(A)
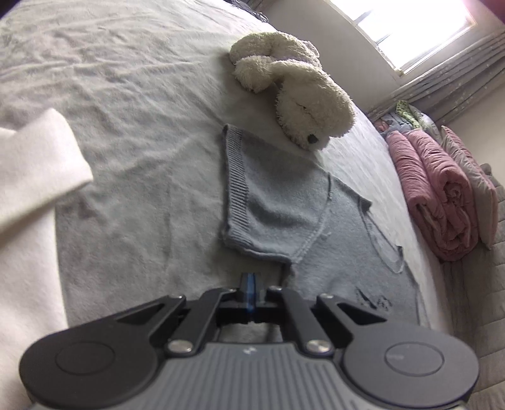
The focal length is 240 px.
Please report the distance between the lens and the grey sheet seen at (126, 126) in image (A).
16.7 centimetres.

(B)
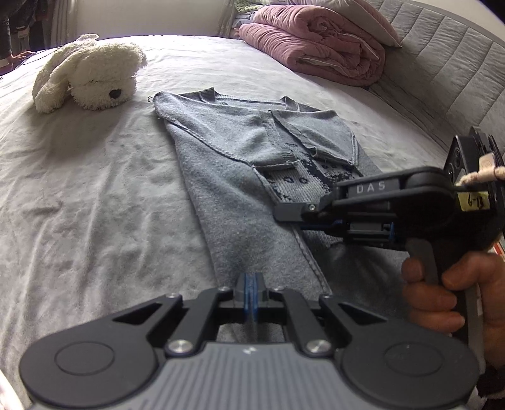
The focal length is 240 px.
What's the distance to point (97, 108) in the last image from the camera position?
29.3 centimetres.

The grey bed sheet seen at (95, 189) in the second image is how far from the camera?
19.4 centimetres.

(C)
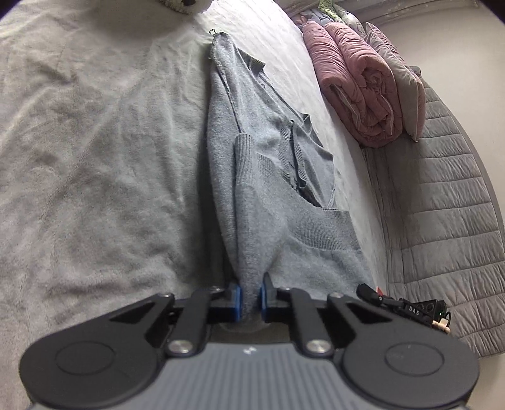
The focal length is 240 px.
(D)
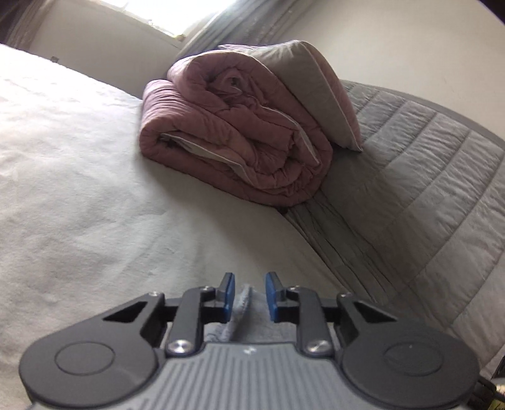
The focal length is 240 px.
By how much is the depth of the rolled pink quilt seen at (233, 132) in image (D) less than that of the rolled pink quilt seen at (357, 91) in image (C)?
27.1 centimetres.

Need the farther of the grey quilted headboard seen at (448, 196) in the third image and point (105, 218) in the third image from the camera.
The grey quilted headboard seen at (448, 196) in the third image.

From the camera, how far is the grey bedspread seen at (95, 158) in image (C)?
12.5 centimetres.

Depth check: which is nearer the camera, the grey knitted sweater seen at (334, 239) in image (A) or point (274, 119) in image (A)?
The grey knitted sweater seen at (334, 239) in image (A).

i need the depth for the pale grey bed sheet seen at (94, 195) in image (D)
24.0 centimetres.

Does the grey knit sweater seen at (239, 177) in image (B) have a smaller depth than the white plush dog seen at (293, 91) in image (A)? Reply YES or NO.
YES.

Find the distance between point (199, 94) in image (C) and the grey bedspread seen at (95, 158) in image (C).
14.5 centimetres.

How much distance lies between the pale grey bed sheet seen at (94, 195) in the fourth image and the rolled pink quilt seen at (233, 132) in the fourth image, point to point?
35.7 centimetres.

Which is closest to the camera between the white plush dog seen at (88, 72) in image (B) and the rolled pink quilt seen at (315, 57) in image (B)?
The white plush dog.

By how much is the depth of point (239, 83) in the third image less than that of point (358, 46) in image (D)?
69.2 centimetres.

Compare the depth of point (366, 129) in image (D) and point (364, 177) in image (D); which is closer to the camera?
Point (364, 177) in image (D).

